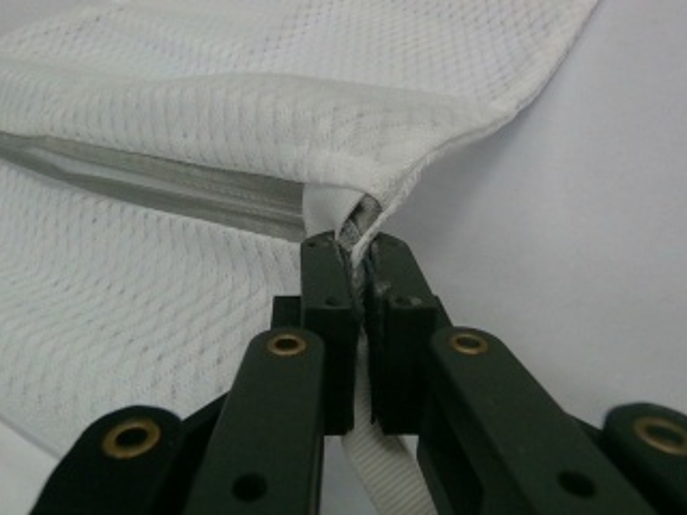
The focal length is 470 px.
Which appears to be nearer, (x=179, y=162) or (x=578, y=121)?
(x=179, y=162)

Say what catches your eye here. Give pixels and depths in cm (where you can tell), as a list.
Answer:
- grey zipper [136,177]: 16.6 cm
- mesh bag [194,140]

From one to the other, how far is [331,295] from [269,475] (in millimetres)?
36

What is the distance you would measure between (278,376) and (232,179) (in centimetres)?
9.7

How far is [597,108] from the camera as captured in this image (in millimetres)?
191

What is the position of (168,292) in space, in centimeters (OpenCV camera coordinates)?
(-5.3, 1.1, 13.9)

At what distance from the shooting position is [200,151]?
0.143m

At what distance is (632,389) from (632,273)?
3.8 cm

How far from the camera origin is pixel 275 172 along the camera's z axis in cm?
12.9

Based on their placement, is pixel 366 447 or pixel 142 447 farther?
pixel 366 447

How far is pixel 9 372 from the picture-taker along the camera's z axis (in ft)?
0.409

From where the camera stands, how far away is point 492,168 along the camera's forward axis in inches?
6.99

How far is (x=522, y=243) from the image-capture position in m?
0.155

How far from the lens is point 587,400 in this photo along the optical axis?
122 mm

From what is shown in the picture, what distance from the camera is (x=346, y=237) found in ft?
0.342

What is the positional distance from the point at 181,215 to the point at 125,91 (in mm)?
53

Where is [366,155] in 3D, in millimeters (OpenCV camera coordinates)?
(6, -26, 120)

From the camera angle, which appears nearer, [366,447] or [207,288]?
[366,447]
